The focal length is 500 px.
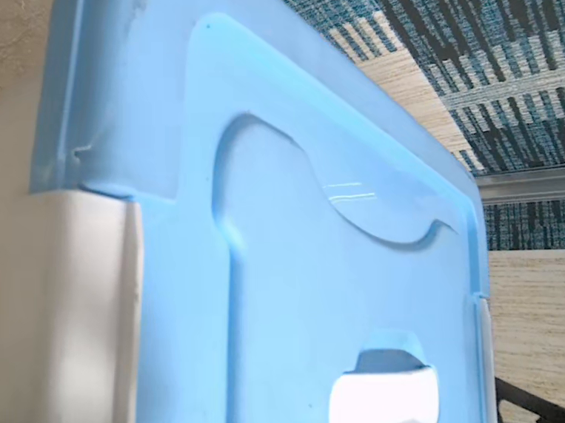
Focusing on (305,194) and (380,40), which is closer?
(305,194)

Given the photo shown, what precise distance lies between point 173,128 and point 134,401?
55mm

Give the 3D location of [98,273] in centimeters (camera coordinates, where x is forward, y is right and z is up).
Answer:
(8.9, -3.4, -1.1)

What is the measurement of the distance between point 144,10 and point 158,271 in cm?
5.5

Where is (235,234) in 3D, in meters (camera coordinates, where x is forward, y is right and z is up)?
(0.135, -0.013, -0.006)

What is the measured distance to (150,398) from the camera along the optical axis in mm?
102

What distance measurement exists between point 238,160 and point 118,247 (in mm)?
53

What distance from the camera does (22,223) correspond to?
0.091 metres

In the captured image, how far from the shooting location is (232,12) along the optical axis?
5.43 inches

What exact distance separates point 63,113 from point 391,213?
0.554ft

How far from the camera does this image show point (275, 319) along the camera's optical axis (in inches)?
5.84

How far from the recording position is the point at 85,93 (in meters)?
0.096

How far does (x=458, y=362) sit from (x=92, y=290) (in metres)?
0.239

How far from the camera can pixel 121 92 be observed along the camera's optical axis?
99 millimetres

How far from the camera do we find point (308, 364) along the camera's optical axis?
0.160m

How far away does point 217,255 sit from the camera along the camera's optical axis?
0.421 ft

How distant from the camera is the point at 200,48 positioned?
0.425ft

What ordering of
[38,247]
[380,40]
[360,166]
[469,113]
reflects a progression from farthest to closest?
[469,113] → [380,40] → [360,166] → [38,247]

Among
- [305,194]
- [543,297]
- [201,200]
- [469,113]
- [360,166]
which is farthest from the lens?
[543,297]

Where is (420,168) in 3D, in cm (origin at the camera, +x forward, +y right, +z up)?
(26.8, 5.8, 1.9)

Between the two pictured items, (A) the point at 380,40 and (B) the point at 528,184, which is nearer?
(A) the point at 380,40

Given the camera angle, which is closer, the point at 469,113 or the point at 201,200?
the point at 201,200

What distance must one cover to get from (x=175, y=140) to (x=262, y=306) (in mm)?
53
